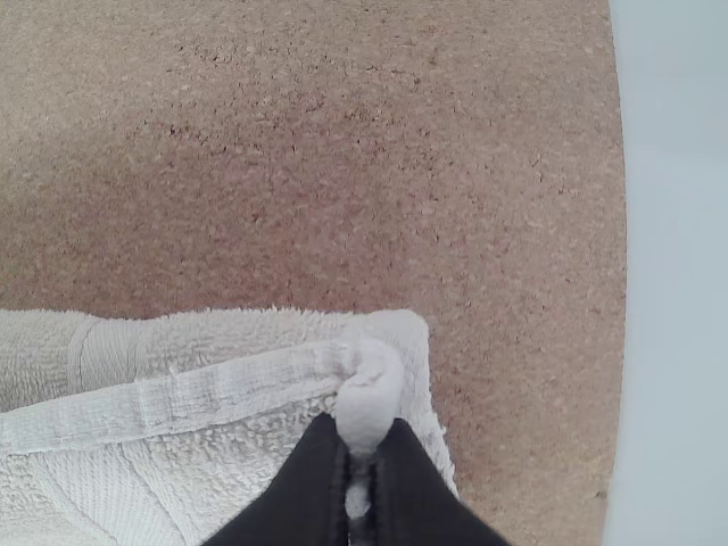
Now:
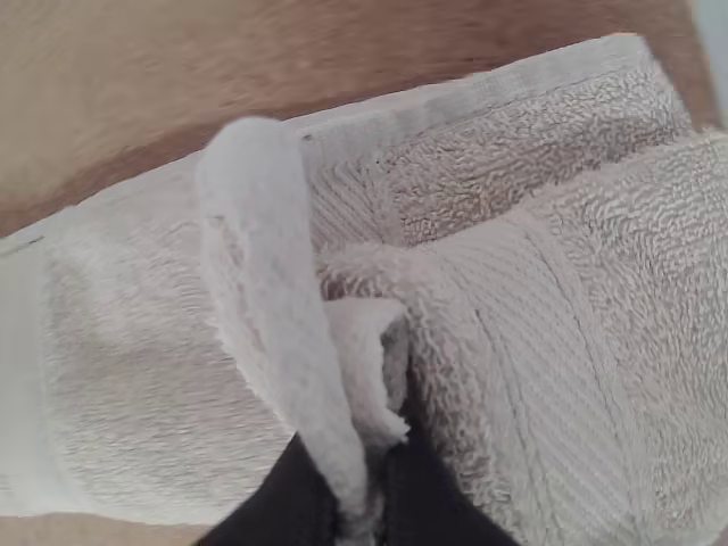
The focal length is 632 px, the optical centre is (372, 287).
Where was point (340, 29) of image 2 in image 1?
[296, 25]
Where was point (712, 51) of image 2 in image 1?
[633, 108]
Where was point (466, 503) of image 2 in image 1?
on the gripper
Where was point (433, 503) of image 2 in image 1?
on the gripper
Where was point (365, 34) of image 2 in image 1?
[317, 34]
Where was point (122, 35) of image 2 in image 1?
out of view
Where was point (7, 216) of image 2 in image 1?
out of view
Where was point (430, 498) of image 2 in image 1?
on the gripper
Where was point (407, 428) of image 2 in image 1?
on the gripper
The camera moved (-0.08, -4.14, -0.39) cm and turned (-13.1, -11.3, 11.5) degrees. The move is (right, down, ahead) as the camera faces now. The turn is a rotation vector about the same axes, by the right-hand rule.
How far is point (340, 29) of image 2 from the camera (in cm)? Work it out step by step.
In image 1: (296, 25)
Lens distortion: too large to triangulate
Depth by eye: about 15.1 cm
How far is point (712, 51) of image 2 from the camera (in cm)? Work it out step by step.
In image 1: (633, 108)
Lens distortion: too large to triangulate
Depth by eye: about 13.6 cm
